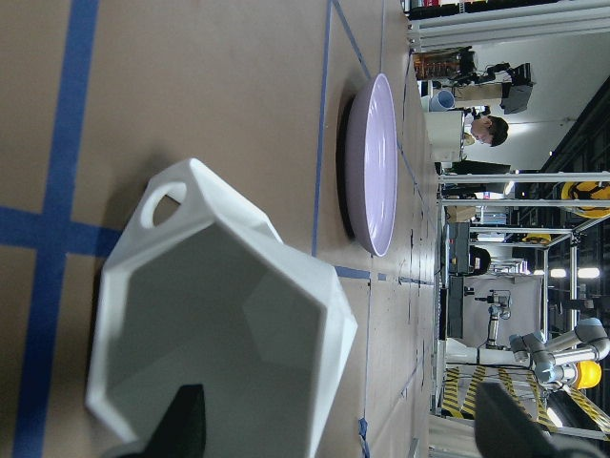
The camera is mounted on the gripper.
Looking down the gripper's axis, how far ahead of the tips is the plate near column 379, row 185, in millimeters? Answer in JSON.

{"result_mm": 415}

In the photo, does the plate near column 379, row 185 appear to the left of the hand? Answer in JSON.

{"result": false}

